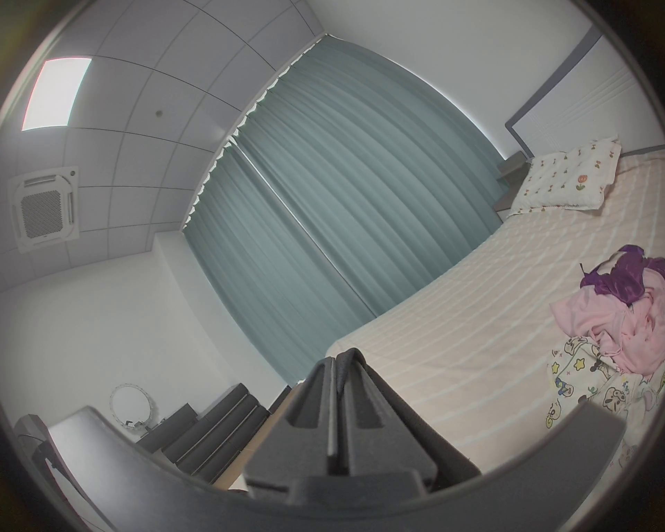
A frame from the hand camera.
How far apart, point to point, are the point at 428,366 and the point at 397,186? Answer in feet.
4.2

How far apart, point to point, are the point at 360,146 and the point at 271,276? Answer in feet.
5.0

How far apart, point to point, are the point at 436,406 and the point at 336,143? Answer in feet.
5.8

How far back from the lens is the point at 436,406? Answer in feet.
1.1

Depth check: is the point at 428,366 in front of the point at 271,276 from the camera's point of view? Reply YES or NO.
YES

